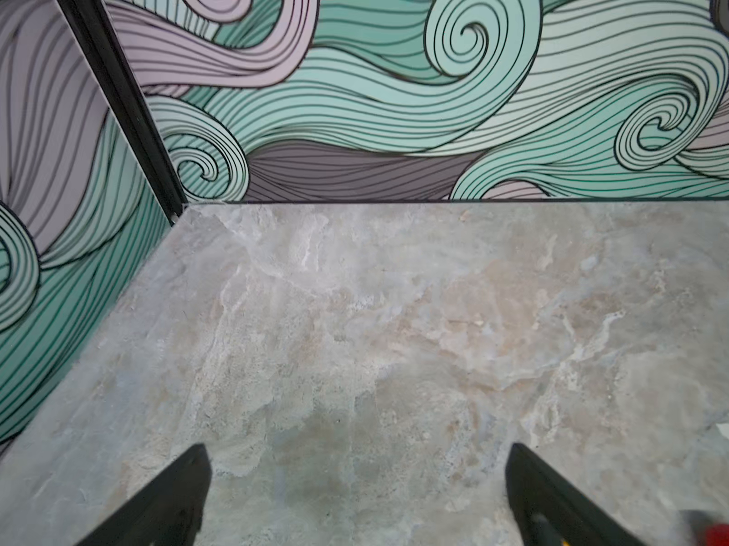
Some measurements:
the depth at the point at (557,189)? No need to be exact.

Maybe 50 cm.

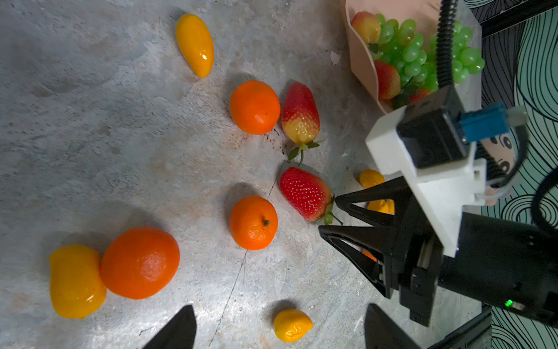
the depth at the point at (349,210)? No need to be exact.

Maybe 25 cm.

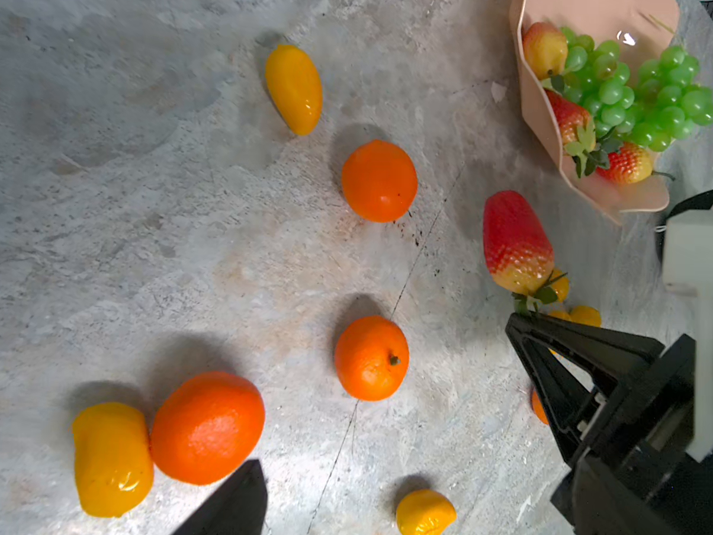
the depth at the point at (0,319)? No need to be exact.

Maybe 17 cm.

